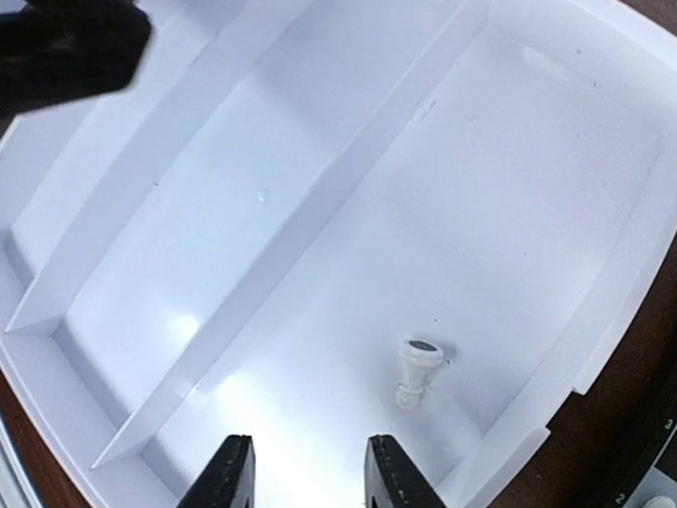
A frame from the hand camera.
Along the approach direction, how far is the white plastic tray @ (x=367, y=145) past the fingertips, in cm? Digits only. 8.4
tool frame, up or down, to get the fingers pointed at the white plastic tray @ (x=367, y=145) up
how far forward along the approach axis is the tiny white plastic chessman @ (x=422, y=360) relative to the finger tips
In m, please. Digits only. 0.049
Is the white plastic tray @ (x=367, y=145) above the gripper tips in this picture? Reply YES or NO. YES
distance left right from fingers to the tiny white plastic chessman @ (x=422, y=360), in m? right 0.042
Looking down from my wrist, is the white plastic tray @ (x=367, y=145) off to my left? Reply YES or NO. NO
